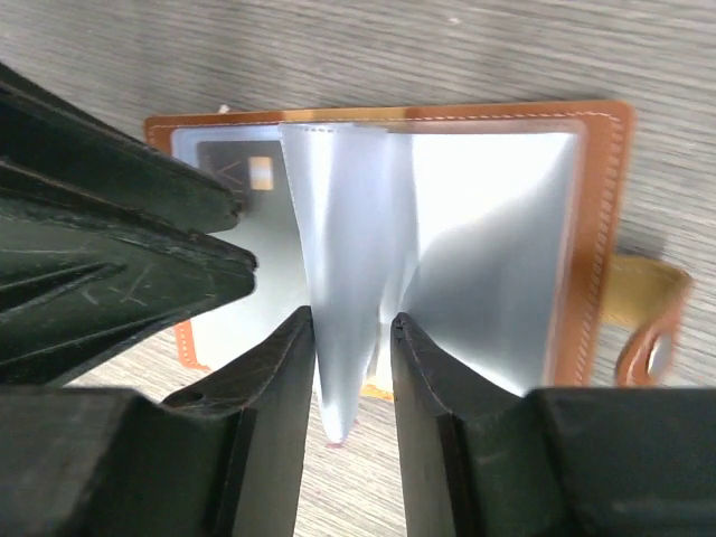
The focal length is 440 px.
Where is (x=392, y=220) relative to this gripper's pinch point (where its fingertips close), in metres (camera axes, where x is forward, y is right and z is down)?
(-0.015, 0.013, -0.032)

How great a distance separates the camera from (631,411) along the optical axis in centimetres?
3.3

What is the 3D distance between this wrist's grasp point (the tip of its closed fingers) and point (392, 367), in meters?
0.021

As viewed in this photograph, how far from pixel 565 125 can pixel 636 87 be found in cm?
2.0

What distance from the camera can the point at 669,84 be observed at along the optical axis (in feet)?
0.356

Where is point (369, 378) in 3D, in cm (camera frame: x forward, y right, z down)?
(16.1, 0.4, 4.1)

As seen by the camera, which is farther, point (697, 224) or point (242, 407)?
point (697, 224)

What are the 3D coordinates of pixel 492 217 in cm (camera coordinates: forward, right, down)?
(12.3, 3.7, -1.4)

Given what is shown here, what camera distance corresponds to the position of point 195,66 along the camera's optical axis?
15.0 cm

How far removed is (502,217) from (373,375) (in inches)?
2.91

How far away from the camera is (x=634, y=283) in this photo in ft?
0.382

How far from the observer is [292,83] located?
141 millimetres

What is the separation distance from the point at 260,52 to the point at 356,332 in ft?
0.316

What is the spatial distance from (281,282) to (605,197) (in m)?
0.104

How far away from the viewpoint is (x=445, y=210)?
0.418ft

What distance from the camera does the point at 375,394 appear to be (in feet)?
0.544

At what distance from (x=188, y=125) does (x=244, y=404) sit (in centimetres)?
11.9

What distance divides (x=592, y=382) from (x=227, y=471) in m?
0.124

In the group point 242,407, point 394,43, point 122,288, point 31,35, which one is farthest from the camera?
point 31,35

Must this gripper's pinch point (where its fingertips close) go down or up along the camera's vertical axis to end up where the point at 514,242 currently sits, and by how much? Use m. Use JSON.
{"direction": "up", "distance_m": 0.025}

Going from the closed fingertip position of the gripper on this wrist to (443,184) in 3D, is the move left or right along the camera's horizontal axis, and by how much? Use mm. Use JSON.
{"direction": "right", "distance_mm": 27}

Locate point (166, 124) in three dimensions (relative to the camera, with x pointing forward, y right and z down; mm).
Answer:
(158, -70, -52)

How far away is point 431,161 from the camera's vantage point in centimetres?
12.5

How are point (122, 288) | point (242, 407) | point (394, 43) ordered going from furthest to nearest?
1. point (394, 43)
2. point (122, 288)
3. point (242, 407)

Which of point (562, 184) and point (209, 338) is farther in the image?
point (209, 338)

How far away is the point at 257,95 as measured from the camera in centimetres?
14.6

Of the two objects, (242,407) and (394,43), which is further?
(394,43)
